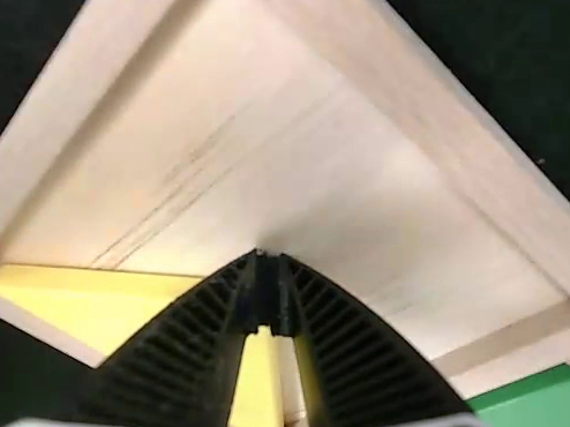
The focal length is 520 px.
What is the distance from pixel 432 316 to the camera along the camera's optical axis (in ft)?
0.444

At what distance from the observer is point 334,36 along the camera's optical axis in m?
0.090

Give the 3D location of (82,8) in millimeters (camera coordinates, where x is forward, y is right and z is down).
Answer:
(102, -39, -39)

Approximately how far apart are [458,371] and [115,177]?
0.101 m

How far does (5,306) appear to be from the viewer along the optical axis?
147mm

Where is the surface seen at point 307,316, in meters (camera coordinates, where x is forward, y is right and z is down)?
(0.108, 0.005, 0.021)

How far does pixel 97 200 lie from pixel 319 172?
0.180 ft

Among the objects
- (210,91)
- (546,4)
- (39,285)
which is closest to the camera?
(546,4)

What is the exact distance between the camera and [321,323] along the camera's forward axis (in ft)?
0.346

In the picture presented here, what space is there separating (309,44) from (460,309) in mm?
79

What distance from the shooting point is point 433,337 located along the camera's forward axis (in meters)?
0.140

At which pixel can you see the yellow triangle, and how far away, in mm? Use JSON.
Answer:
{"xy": [91, 296], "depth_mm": 139}

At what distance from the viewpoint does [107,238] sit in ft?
0.448

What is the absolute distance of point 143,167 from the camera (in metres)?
0.121

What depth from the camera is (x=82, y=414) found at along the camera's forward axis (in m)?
0.085

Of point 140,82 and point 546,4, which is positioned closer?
point 546,4

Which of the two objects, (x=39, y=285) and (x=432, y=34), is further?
(x=39, y=285)
